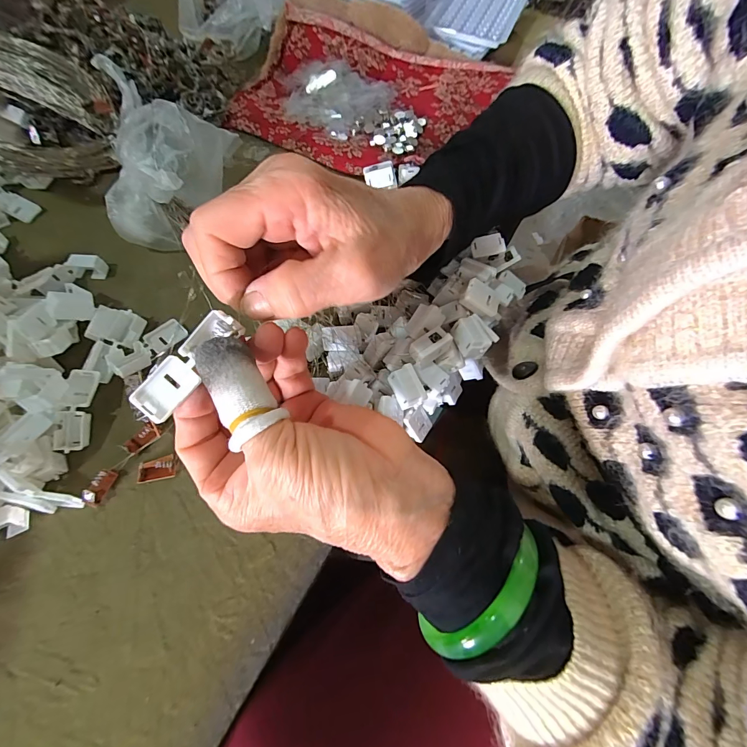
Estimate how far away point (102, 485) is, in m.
0.23
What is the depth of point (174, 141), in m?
0.28
